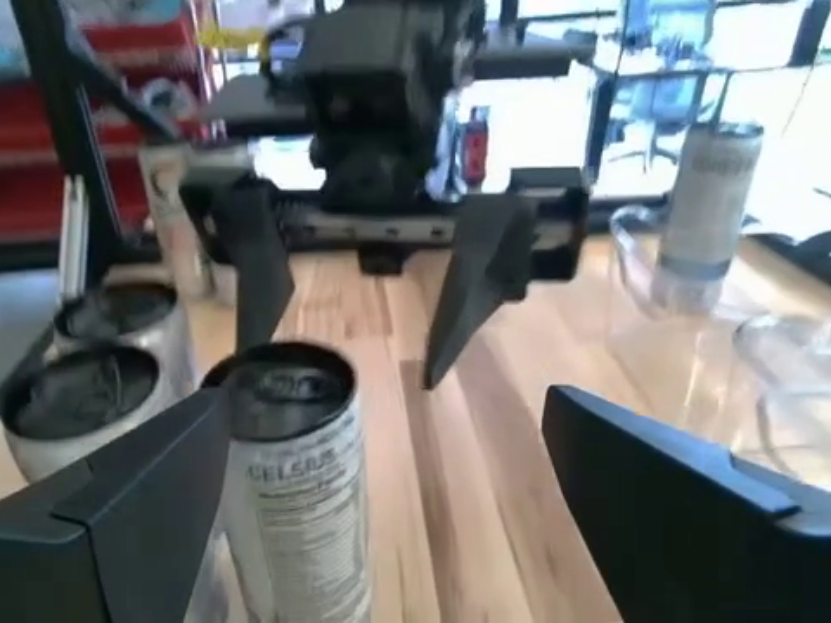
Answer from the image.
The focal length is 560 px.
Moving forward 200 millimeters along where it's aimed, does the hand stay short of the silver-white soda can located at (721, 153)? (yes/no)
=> Yes.
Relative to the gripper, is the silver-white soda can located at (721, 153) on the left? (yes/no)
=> No.
